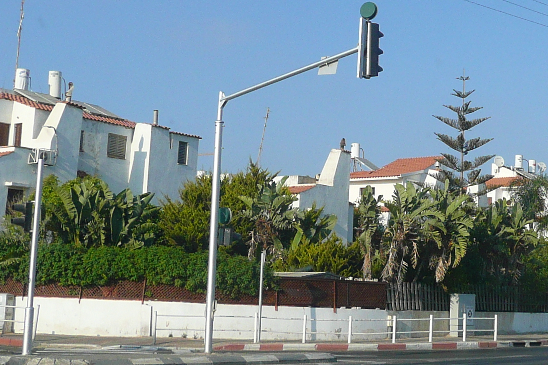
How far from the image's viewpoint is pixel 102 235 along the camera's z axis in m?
36.3

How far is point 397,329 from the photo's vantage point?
3466 cm

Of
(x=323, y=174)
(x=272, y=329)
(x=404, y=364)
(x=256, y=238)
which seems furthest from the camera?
(x=323, y=174)

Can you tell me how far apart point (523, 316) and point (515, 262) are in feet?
9.42

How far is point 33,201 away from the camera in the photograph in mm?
24536

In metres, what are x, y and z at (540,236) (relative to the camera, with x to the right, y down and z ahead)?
(17.34, 3.57, 63.81)

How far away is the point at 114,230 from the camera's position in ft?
119

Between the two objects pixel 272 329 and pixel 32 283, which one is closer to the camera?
pixel 32 283

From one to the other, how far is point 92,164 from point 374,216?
718 inches

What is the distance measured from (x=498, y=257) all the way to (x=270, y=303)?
9.73 meters

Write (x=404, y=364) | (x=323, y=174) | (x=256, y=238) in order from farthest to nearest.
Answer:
(x=323, y=174), (x=256, y=238), (x=404, y=364)

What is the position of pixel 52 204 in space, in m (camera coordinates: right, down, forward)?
(-7.81, 0.75, 36.96)

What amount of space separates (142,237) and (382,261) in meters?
8.64

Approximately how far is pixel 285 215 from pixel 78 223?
25.7ft

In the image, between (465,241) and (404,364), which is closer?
(404,364)

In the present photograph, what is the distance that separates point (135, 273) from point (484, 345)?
11.9 meters

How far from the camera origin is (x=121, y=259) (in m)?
34.3

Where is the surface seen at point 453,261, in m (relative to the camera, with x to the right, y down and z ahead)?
(6.38, 2.84, 35.23)

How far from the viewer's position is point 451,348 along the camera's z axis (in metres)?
32.2

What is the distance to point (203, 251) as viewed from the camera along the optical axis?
1429 inches

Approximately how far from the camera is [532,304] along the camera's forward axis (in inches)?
1624

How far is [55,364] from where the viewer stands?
21.0m
